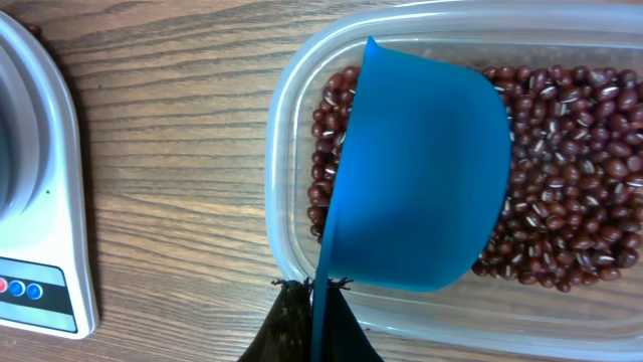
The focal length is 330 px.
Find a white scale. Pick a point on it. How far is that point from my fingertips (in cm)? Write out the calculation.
Where the fingertips would meet: at (318, 299), depth ≈ 9.5 cm
White scale: at (47, 301), depth ≈ 22.2 cm
Forward = object depth - fingertip depth = 22.2 - 9.5 = 12.7 cm
Right of the fingertips ≈ -18.6 cm
Down from the fingertips ≈ 4.9 cm
Distance = √(forward² + right² + down²) = √(12.7² + (-18.6)² + 4.9²) = 23.0 cm
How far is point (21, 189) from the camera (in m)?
0.184
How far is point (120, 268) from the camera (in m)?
0.229
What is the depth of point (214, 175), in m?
0.203
